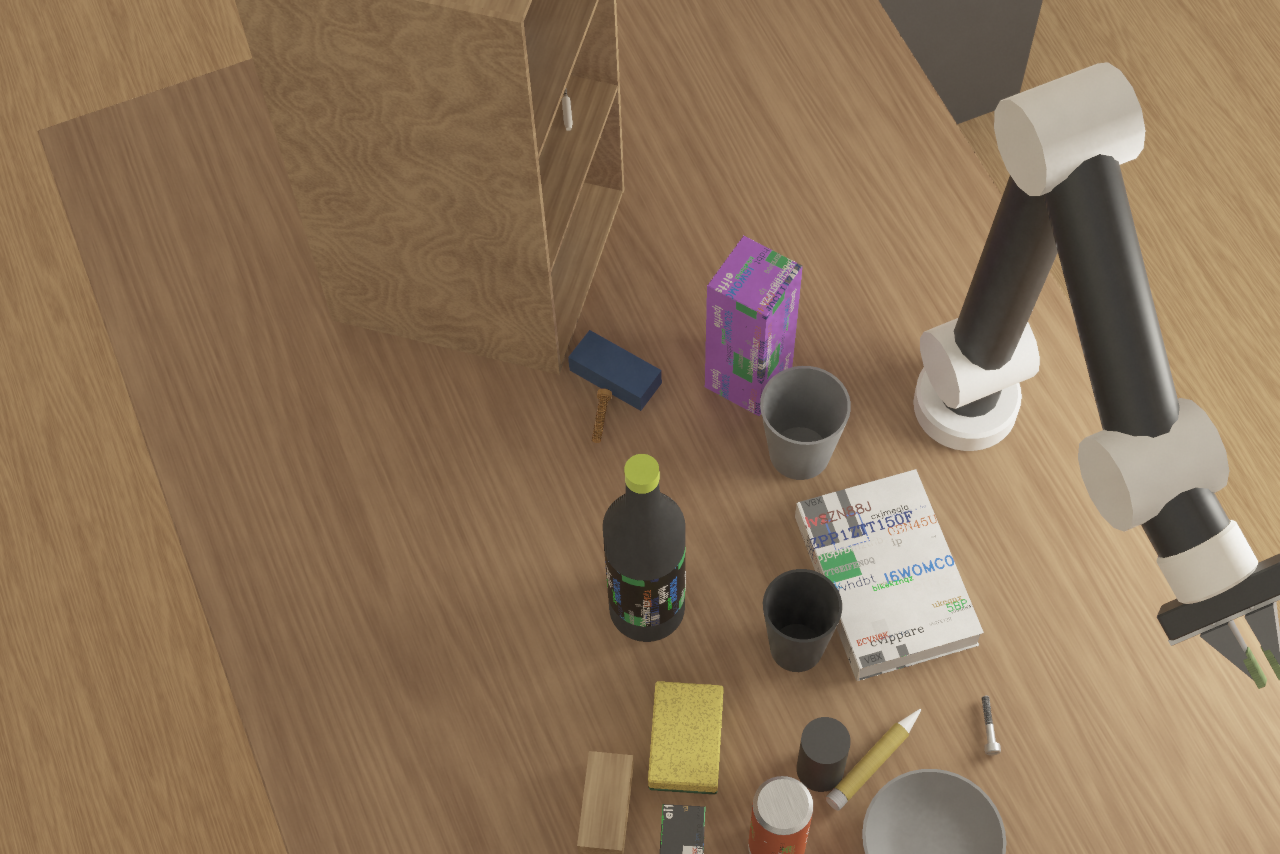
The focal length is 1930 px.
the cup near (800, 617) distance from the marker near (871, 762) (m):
0.16
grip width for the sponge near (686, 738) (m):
0.07
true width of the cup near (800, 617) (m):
0.07
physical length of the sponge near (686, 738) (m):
0.10
